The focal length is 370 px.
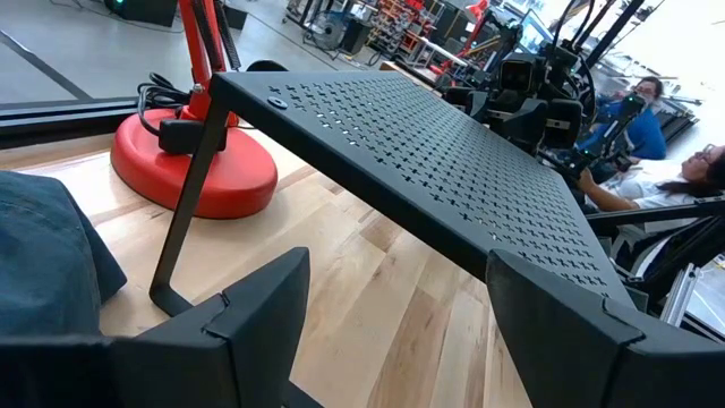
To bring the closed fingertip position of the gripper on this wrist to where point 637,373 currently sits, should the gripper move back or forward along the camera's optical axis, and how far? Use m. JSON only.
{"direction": "back", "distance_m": 0.054}

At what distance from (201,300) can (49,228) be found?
121mm

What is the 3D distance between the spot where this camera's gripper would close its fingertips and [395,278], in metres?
0.31

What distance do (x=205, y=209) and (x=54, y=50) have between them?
7.147ft

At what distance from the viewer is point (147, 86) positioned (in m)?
0.40

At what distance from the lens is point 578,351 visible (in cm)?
6.8

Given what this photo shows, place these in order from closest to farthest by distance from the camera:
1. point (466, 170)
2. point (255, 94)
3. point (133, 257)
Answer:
point (255, 94) → point (466, 170) → point (133, 257)

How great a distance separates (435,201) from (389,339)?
0.23m

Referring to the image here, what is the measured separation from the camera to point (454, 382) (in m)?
0.34

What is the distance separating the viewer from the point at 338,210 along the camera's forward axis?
18.35 inches

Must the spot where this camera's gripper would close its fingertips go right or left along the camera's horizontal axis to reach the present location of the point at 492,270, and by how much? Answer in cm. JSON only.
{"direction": "right", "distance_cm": 2.6}

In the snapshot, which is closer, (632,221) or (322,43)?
(632,221)

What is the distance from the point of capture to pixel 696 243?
2.126ft

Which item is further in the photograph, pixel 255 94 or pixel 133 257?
pixel 133 257

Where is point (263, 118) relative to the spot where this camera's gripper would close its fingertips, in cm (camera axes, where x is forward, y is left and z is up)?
(5.7, 5.6, 5.9)

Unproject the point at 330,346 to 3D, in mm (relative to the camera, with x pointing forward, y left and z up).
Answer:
(305, 29, -116)

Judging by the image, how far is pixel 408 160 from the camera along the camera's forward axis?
17.4cm

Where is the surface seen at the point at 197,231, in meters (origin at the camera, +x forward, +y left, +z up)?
(0.335, 0.153, -0.023)

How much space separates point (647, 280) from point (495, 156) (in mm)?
654

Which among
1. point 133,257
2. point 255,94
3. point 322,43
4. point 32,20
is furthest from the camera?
point 322,43

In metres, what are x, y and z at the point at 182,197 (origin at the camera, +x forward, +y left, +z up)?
(0.206, 0.103, 0.005)

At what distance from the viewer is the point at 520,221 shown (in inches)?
6.88

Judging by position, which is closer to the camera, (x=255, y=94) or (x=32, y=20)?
(x=255, y=94)

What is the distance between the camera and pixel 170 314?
0.26m

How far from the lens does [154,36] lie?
2.49 metres

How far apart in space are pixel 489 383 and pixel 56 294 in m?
0.35
